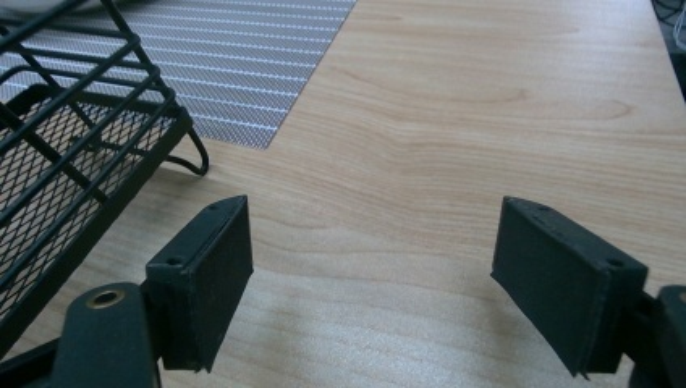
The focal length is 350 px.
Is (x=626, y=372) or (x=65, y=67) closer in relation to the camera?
(x=626, y=372)

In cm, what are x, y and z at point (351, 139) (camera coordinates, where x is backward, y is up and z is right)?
(-15.8, 2.4, 0.4)

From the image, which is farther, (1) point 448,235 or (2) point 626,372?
(1) point 448,235

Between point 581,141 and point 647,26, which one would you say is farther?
point 647,26

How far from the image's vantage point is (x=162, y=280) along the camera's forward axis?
2.43 inches

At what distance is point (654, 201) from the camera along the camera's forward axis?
126 millimetres

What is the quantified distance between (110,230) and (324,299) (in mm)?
93

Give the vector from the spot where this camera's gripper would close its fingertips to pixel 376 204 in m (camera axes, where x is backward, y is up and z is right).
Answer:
(-0.024, 0.002, 0.004)

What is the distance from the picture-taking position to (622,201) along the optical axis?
127 millimetres

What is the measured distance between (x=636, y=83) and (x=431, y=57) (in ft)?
0.313

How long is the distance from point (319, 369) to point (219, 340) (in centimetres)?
4.2

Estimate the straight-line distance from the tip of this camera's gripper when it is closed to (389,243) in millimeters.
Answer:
19

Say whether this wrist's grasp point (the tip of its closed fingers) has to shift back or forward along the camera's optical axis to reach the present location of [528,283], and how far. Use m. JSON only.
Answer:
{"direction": "back", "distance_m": 0.033}

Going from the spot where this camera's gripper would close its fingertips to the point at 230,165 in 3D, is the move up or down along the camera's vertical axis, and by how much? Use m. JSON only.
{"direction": "up", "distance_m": 0.019}

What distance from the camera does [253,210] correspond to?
0.459ft

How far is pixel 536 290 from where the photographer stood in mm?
77

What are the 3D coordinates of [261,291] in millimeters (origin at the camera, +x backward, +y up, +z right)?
(-119, -33, -27)

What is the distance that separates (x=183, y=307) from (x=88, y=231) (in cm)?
5.9

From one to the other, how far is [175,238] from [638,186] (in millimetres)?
156

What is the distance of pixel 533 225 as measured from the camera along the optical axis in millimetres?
77

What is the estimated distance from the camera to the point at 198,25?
0.235 metres

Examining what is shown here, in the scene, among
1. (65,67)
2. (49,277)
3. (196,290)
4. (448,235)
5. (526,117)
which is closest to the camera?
(196,290)

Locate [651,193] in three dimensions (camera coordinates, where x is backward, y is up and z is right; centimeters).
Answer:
(-12.8, 0.0, 11.3)

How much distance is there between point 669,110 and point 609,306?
14.2cm

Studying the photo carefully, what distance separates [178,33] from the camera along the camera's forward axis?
0.230m

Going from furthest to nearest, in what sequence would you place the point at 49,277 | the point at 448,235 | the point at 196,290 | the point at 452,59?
the point at 452,59
the point at 448,235
the point at 49,277
the point at 196,290

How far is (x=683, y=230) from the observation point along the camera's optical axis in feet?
0.388
